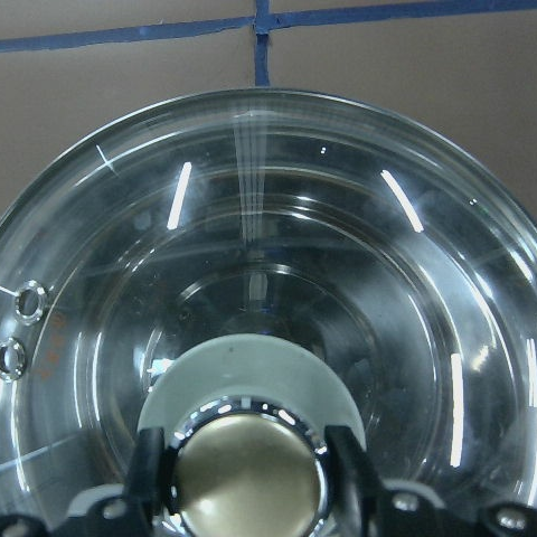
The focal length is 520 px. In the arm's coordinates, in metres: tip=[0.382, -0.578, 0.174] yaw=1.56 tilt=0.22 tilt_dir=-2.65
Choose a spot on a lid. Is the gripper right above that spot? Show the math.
Lid: at (432, 332)
Where the gripper would land: (243, 455)
Gap right in the picture ≈ 0.083 m
Gap up in the picture ≈ 0.033 m
Picture right, in the arm's axes = (cos(yaw), sin(yaw)) = (cos(1.56), sin(1.56)) = (0.011, 1.000)
Picture up, in the arm's axes = (-sin(yaw), cos(yaw)) = (-1.000, 0.011)
Move = gap right * picture right + gap up * picture up = 0.083 * (0.011, 1.000) + 0.033 * (-1.000, 0.011) = (-0.032, 0.083) m
New position = tip + move = (0.382, -0.578) + (-0.032, 0.083) = (0.350, -0.495) m
Distance to move = sqrt((-0.032)^2 + 0.083^2) = 0.089 m
Lined up (within 0.02 m)? 0.089 >= 0.02, so no
